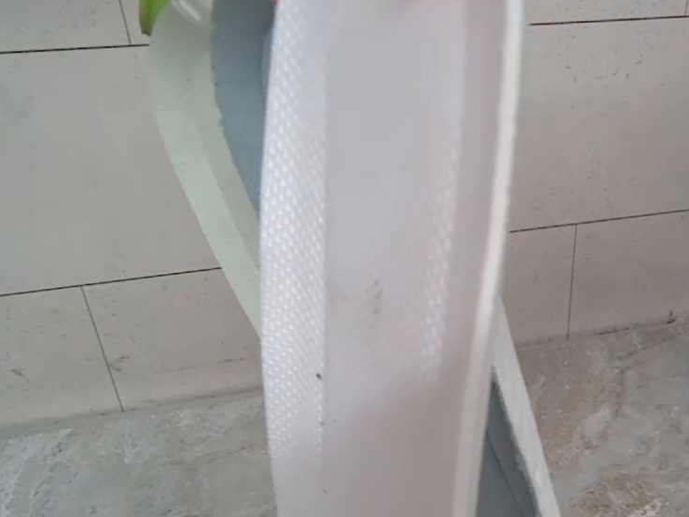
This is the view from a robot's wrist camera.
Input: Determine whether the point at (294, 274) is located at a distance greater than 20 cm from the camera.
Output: Nope.
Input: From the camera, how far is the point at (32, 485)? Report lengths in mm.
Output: 366 mm.
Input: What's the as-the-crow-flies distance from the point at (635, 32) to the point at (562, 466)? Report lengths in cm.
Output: 25.9 cm.
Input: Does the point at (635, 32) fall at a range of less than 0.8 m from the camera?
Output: Yep.
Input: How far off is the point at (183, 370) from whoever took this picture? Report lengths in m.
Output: 0.441 m.
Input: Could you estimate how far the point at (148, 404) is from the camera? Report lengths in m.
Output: 0.439 m.
